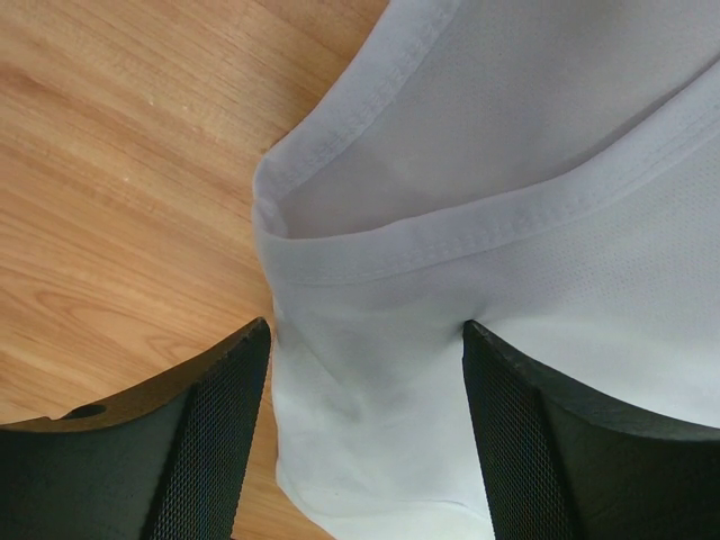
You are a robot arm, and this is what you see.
The camera's distance to the surface at [664, 178] comes out to 4.3 inches.
A string stretched from the surface at [654, 160] to the surface at [140, 511] would measure 5.1 inches.
Along the camera's viewing axis, the surface at [140, 511] is 2.6 inches out.
The surface at [83, 381] lies at roughly 7.7 inches from the camera.
Given the surface at [654, 160] and the surface at [228, 260], the farther one from the lens is the surface at [228, 260].
The picture puts the surface at [624, 255] at a depth of 4.9 inches.
The camera is separated from the surface at [302, 226] by 5.1 inches.
